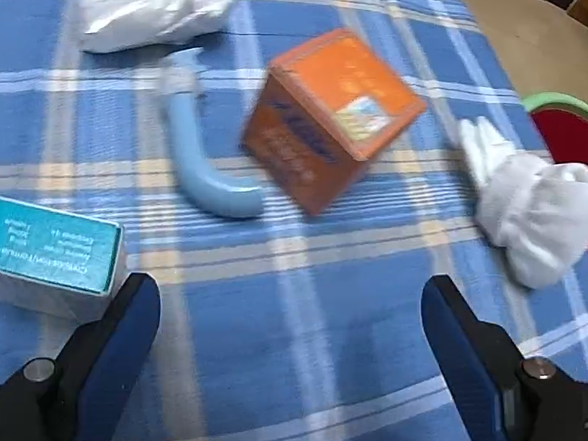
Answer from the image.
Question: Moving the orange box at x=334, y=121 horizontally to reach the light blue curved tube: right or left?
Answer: Left

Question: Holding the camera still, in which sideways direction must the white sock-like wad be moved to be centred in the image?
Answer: Left

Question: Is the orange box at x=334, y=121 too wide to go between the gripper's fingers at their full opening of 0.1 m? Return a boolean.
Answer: False

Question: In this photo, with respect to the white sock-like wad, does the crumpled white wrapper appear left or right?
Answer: Left

